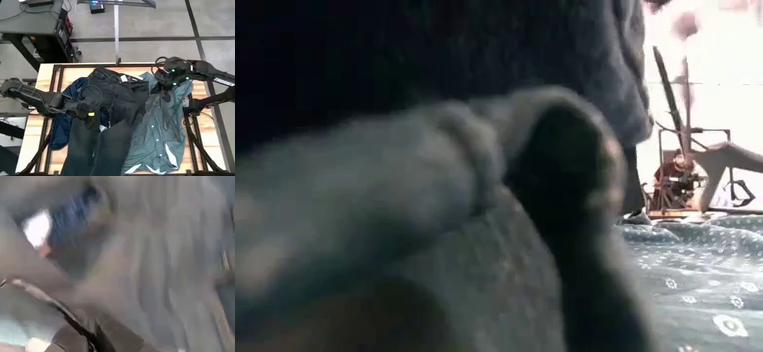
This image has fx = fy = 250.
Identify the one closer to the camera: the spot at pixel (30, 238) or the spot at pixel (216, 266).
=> the spot at pixel (216, 266)
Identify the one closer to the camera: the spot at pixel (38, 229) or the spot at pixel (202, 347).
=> the spot at pixel (202, 347)
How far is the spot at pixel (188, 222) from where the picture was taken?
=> roughly 16.1in
